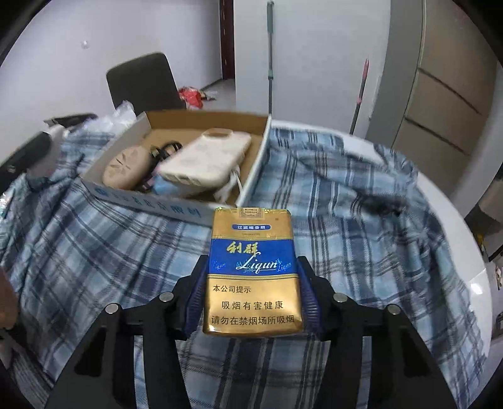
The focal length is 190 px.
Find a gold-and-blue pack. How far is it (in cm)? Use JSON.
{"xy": [251, 274], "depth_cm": 10.5}
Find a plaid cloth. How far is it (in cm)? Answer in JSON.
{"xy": [346, 220], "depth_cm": 19.8}
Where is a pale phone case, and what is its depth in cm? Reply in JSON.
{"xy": [204, 160], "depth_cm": 19.9}
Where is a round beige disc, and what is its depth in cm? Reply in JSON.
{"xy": [126, 170], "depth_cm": 21.5}
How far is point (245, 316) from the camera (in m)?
0.088
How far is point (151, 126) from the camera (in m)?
0.317
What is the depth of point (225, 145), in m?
0.236
